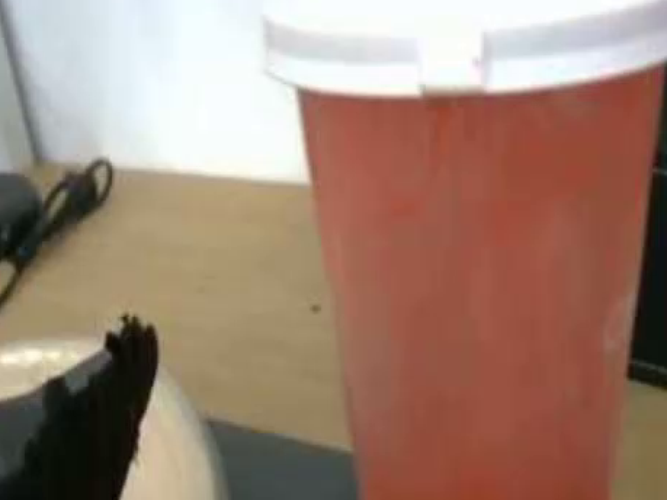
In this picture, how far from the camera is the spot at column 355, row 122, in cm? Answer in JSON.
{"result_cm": 12.5}

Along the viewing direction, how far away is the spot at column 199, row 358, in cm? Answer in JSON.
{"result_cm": 43.4}

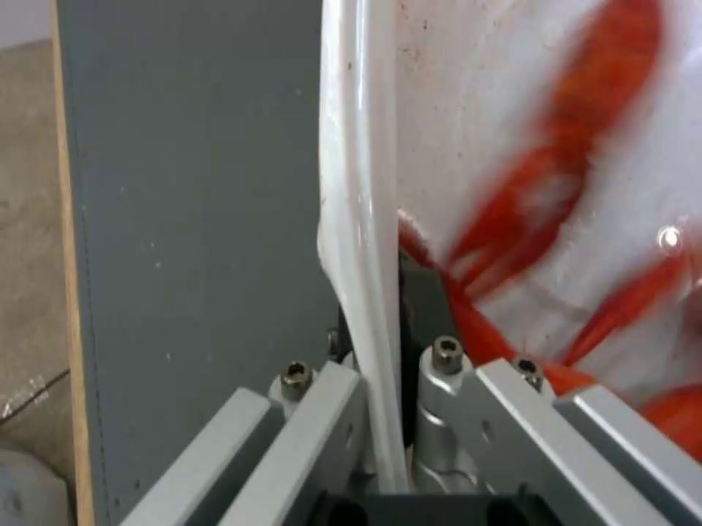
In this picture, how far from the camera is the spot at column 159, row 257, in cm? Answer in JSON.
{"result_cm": 14.6}

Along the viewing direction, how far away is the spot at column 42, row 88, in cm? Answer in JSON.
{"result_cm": 104.0}

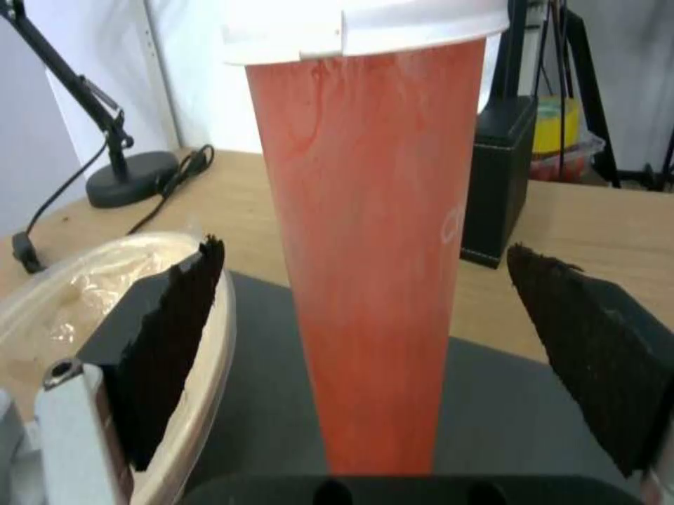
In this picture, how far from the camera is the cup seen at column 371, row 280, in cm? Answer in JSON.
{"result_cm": 10.5}

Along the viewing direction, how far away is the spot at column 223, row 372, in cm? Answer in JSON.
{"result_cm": 16.3}

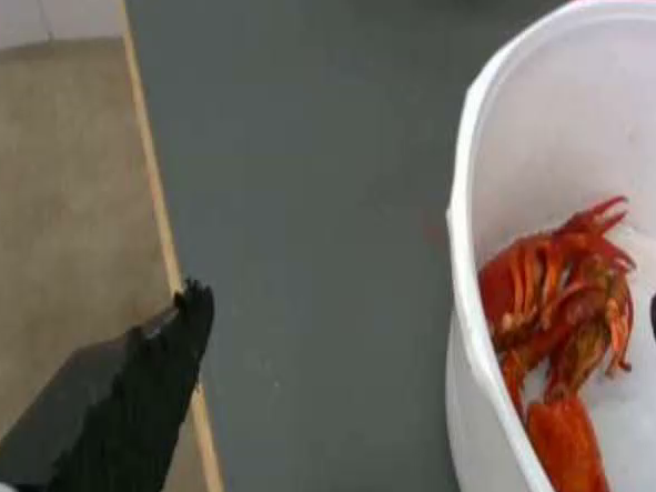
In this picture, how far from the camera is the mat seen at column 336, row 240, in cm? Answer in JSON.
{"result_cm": 27.0}

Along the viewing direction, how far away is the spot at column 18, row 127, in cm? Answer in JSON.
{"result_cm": 124.8}

